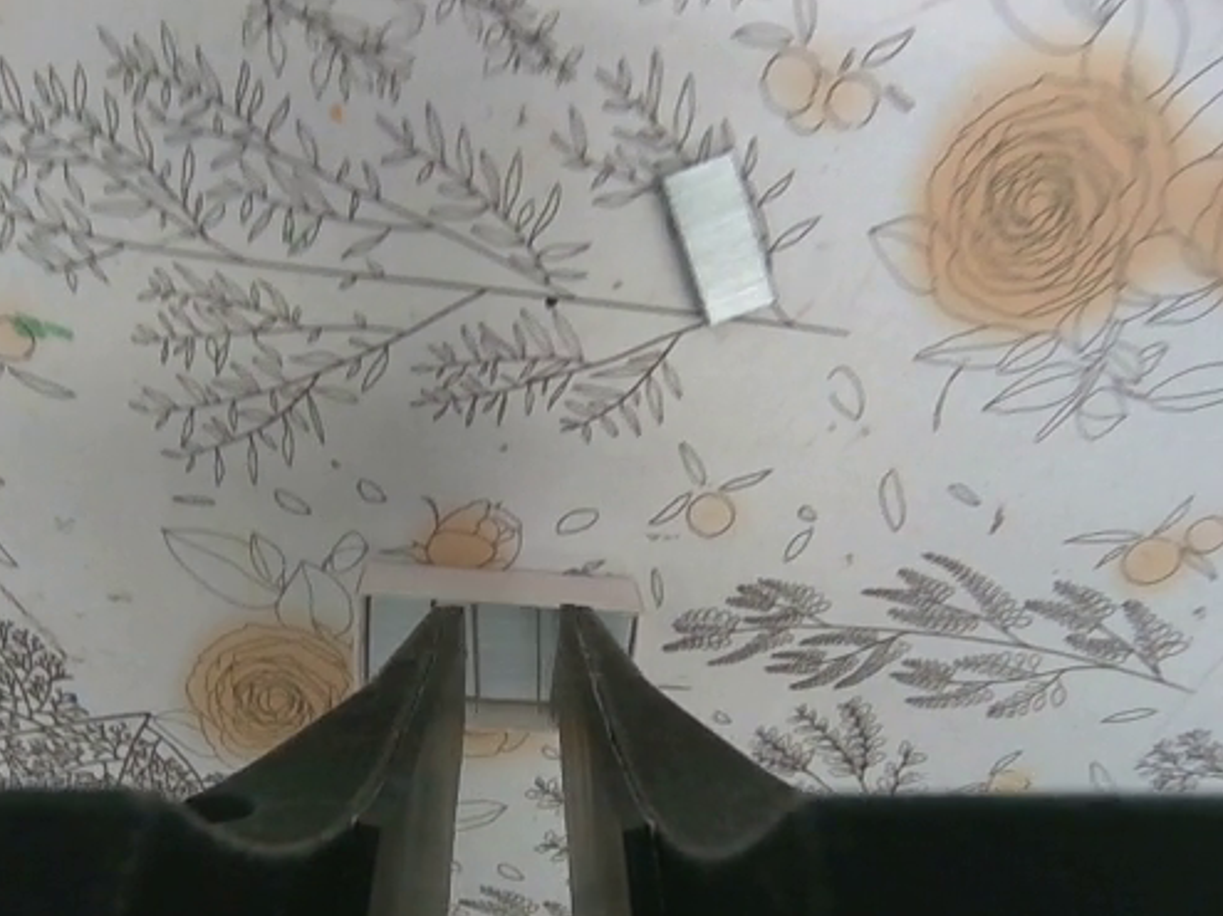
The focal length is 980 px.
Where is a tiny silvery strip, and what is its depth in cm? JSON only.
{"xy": [709, 204], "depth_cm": 16.0}
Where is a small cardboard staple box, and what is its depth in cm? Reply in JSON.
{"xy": [511, 605], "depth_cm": 19.9}
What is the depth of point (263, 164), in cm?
15.9
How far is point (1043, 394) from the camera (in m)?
0.176
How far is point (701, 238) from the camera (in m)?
0.162
